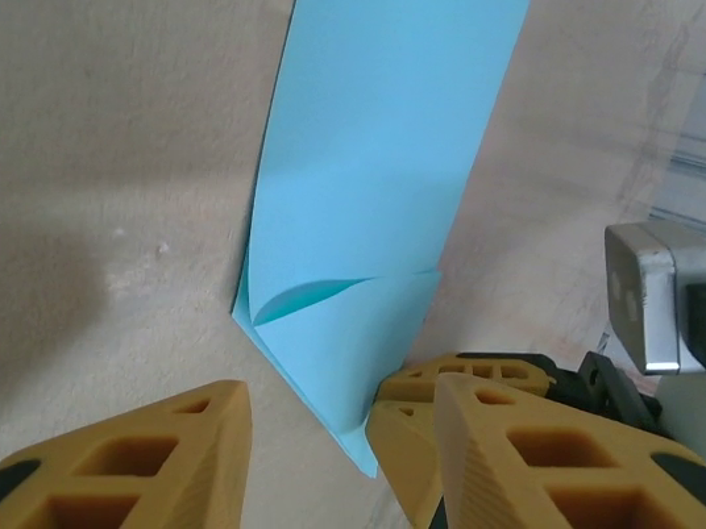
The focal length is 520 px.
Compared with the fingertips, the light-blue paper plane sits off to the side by 0.7in right.
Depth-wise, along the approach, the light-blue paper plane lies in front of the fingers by 2.9in.
